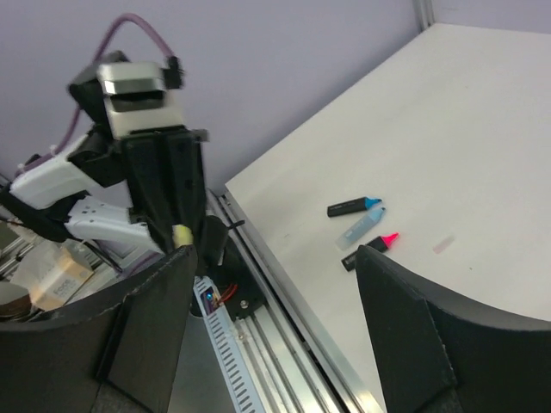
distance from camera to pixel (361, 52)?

~34 in

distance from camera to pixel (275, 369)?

~19 in

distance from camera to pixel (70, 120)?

~26 in

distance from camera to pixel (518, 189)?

~19 in

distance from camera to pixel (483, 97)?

~25 in

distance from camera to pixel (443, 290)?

~4 in

